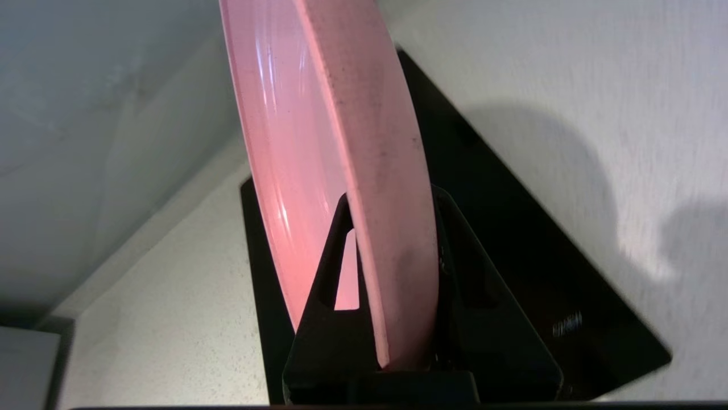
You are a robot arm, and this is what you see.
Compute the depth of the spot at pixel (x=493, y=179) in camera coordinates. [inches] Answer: Close to 12.8 inches.
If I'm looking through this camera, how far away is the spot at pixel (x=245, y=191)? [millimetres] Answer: Looks like 574 millimetres.
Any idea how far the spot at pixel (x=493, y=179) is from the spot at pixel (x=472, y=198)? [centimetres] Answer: Around 2.5 centimetres.
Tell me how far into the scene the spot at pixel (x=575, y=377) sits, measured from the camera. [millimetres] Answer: I'd say 231 millimetres.
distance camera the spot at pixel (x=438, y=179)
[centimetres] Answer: 36.1 centimetres, roughly.
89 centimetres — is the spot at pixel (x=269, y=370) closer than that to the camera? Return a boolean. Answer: true
